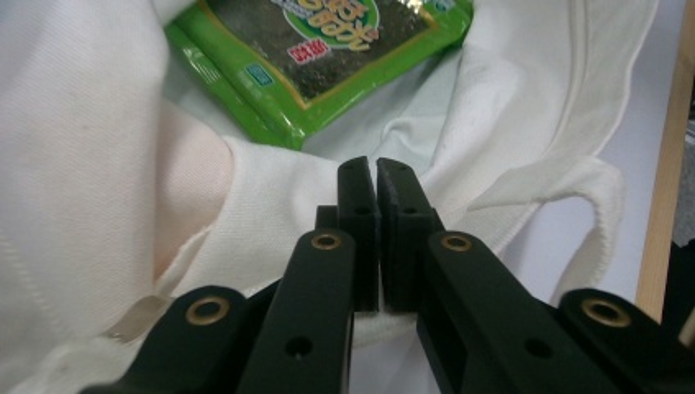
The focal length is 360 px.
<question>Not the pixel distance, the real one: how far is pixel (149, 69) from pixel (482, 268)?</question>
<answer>Approximately 10.5 centimeters.</answer>
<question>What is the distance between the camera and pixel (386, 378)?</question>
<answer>Approximately 14.4 centimeters.</answer>
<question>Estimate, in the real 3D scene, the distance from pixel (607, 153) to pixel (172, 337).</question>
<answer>Approximately 24.6 centimeters.</answer>
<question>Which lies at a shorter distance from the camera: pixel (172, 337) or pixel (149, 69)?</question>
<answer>Pixel (172, 337).</answer>
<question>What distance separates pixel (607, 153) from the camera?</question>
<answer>Approximately 21.2 centimeters.</answer>
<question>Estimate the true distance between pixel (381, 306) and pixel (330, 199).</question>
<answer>Approximately 5.0 centimeters.</answer>
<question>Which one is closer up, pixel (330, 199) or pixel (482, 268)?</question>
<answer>Pixel (482, 268).</answer>
